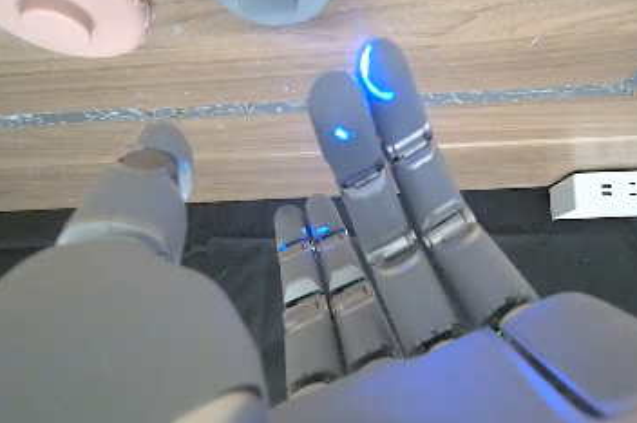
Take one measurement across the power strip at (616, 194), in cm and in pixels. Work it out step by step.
True size ≈ 5.6 cm
Endpoints: (615, 172), (617, 216)
Apparent size = √((617 − 615)² + (216 − 172)²) = 44 px
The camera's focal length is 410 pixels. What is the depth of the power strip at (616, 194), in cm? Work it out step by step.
Depth = focal length × true size ÷ apparent size = 410 × 5.6 ÷ 44 = 52.2 cm
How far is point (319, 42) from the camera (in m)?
0.243
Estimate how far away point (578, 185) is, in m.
0.504
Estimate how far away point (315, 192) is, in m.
0.542
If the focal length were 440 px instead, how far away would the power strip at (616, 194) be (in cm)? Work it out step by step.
Depth = focal length × true size ÷ apparent size = 440 × 5.6 ÷ 44 = 56.0 cm
